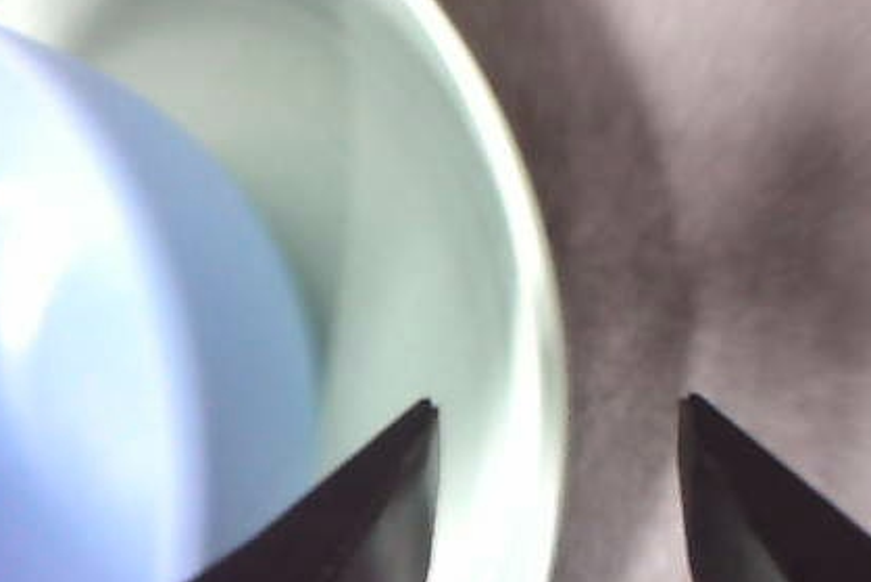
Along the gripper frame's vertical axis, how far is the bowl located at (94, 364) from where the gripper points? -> The up/down move of the end effector in its own frame that lines it up with the bowl located at (94, 364) is 0.027 m down.
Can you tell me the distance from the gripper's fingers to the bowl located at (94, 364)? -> Right now, the bowl located at (94, 364) is 0.116 m from the gripper tips.
